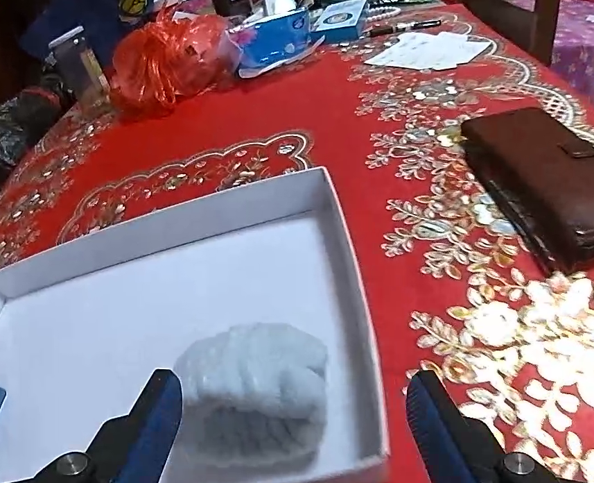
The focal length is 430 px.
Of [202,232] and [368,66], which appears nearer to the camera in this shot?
[202,232]

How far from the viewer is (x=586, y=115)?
0.323 metres

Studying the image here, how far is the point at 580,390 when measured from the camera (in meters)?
0.162

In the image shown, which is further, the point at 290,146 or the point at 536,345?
the point at 290,146

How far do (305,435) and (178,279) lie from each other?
0.166 meters

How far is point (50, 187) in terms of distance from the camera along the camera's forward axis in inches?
21.04

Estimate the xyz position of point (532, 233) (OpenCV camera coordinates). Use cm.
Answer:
(14.7, -0.7, 23.9)

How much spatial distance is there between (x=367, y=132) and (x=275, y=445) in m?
0.298

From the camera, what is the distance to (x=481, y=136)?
304 millimetres

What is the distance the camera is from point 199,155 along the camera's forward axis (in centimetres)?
44.5

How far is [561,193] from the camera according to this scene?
234 mm

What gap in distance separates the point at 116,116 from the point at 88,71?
0.404ft

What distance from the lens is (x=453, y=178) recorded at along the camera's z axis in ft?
0.993

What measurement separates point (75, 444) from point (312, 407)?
157mm

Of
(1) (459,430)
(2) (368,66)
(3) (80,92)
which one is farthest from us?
(3) (80,92)

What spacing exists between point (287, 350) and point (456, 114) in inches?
11.93

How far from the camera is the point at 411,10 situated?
2.287 ft

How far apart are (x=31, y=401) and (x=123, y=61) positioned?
56.6cm

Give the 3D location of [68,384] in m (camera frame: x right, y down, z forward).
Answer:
(-0.154, 0.095, 0.247)

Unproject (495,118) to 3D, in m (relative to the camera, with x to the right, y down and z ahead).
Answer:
(0.165, -0.104, 0.320)

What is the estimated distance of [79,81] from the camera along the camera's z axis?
69.2 cm

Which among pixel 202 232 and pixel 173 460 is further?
pixel 202 232

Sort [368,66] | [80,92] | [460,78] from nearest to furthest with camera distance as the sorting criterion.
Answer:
[460,78] → [368,66] → [80,92]
